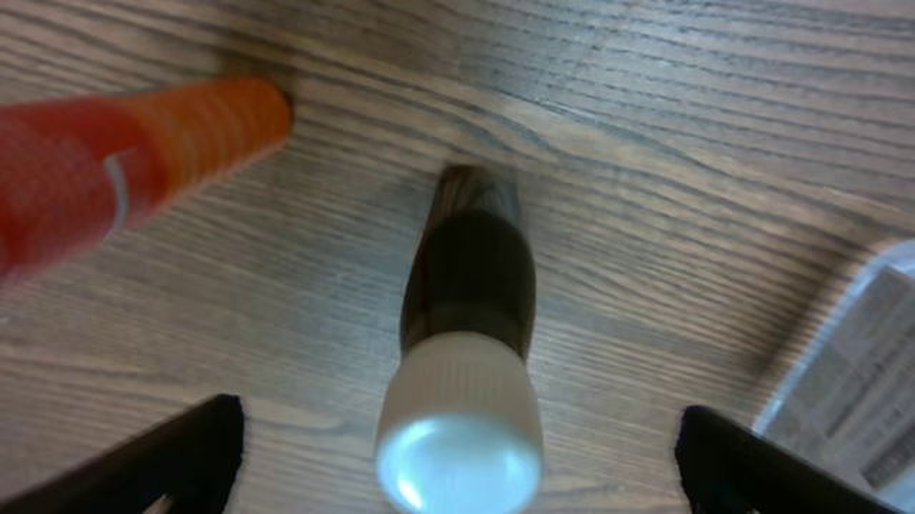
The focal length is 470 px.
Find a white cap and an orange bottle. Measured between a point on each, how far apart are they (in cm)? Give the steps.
White cap: at (459, 443), depth ≈ 7.6 cm
Orange bottle: at (103, 154), depth ≈ 8.7 cm
Offset across the image ≈ 8.4 cm
Depth offset = 8.7 - 7.6 = 1.1 cm
Straight-line distance = sqrt(offset across the image^2 + depth offset^2) = sqrt(8.4^2 + 1.1^2) = 8.5 cm
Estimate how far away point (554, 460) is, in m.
0.225
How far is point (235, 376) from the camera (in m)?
0.213
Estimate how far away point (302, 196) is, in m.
0.176
